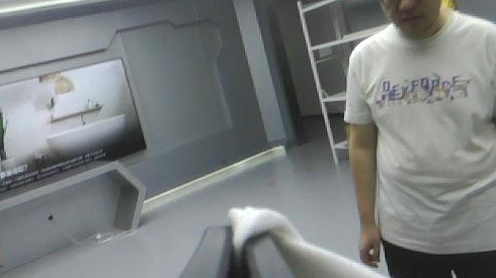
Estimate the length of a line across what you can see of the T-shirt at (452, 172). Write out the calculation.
True size ~ 45.9 cm
Edge pixels: (425, 40), (469, 250)
Size in pixels = sqrt((469 - 425)**2 + (250 - 40)**2) = 215 px
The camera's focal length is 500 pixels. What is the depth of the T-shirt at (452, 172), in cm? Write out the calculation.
Distance from the camera = focal length * true size / size in pixels = 500 * 45.9 / 215 = 106.7 cm
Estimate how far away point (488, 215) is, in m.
1.05
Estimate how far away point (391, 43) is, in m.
1.06
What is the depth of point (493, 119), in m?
1.03
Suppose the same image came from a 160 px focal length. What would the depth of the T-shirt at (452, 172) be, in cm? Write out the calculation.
Distance from the camera = focal length * true size / size in pixels = 160 * 45.9 / 215 = 34.2 cm
